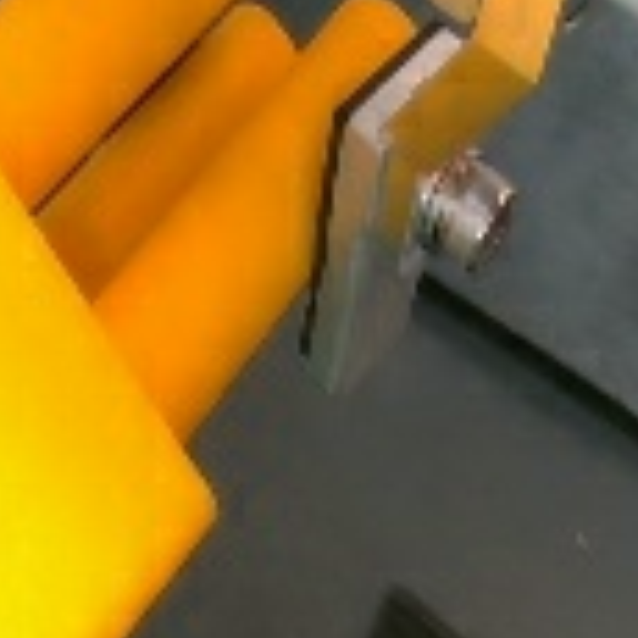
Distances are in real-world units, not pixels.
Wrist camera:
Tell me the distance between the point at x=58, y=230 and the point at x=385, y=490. 21.3 centimeters.
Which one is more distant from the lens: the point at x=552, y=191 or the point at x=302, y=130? The point at x=552, y=191.
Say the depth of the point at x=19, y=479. 9.2 centimeters.
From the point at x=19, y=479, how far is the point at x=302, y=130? 5.6 centimeters.
